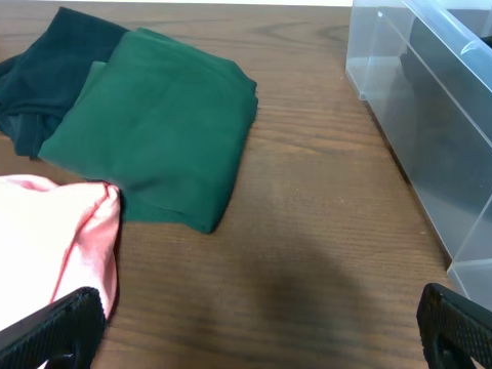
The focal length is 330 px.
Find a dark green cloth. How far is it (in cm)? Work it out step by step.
Position in the image: (151, 133)
Edges: (77, 102), (238, 162)
Apparent span = sqrt((238 - 77)^2 + (162 - 102)^2) = 172 px
Real span ≈ 12.4 cm
Depth = focal length * real span / apparent span = 330 * 12.4 / 172 = 23.8 cm
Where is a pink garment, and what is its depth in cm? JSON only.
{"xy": [18, 231], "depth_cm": 20.1}
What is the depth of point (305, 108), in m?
0.36
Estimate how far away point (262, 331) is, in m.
0.21
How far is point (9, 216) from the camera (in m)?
0.21
